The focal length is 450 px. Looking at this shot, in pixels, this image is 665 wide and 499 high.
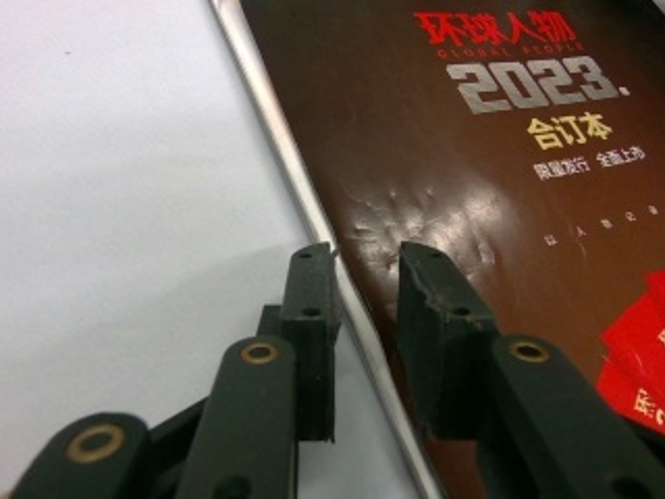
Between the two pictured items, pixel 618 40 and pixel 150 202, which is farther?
pixel 618 40

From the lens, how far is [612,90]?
0.19m

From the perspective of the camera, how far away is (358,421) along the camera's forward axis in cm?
9.6

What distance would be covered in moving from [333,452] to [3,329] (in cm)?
7.8

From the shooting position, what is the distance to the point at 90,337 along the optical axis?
0.10m

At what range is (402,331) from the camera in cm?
9.4

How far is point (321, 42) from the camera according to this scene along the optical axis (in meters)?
0.16

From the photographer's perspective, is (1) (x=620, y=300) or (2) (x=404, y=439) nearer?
(2) (x=404, y=439)

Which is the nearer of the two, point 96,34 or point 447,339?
point 447,339

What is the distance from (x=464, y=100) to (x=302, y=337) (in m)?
0.12

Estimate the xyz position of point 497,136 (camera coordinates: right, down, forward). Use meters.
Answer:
(0.058, -0.040, 0.159)

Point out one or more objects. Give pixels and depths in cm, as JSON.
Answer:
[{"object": "book", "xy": [535, 208], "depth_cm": 14.2}]

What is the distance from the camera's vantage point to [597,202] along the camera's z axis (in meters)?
0.16

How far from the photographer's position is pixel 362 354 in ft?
0.33

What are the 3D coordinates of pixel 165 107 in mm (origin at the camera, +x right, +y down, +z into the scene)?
(-50, -43, 134)

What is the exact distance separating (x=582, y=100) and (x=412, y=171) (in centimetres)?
10.0

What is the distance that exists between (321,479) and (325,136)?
0.291 feet

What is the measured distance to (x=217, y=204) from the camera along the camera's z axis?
125 mm
